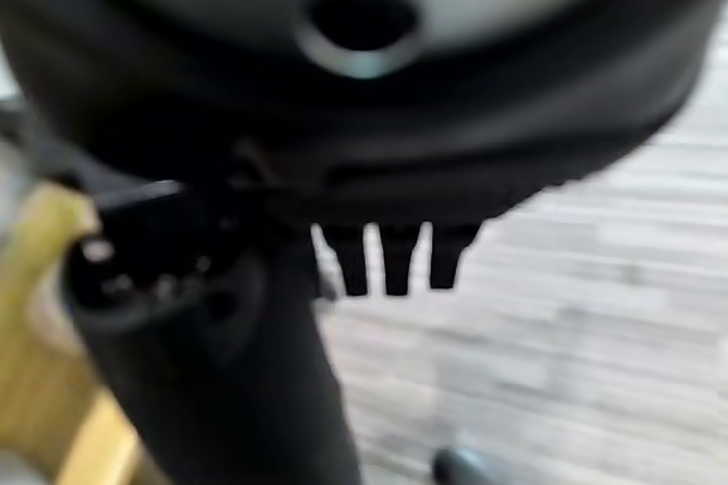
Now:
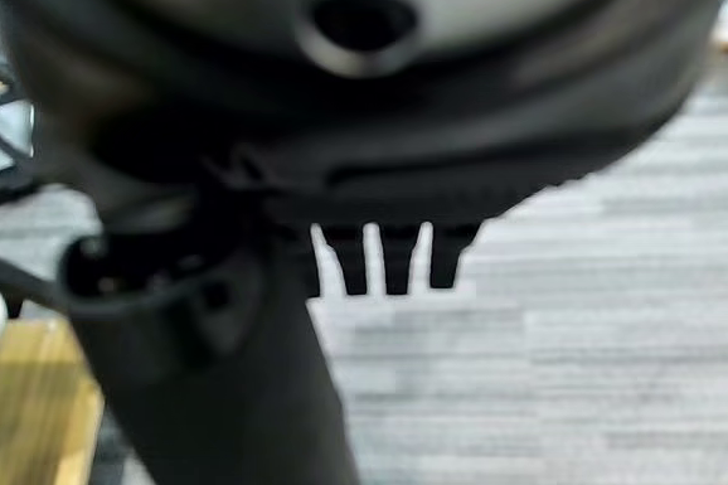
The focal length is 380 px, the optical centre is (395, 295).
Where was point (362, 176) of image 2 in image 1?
on the gripper
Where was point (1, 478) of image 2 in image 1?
hidden
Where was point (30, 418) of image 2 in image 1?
hidden
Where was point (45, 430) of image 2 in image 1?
hidden
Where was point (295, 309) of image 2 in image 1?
on the gripper
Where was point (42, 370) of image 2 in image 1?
hidden
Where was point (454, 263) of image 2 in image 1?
on the gripper
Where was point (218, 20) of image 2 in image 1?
on the gripper
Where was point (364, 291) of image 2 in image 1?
on the gripper
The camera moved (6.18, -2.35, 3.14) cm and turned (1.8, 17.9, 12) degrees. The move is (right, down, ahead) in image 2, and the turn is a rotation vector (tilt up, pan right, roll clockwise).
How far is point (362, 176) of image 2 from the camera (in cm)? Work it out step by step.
Match in image 1: it moves with the camera, so can't triangulate
Depth by eye ≈ 5.2 cm
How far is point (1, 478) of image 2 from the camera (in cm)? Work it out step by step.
Match in image 1: hidden, so can't triangulate
Depth by eye ≈ 41.7 cm
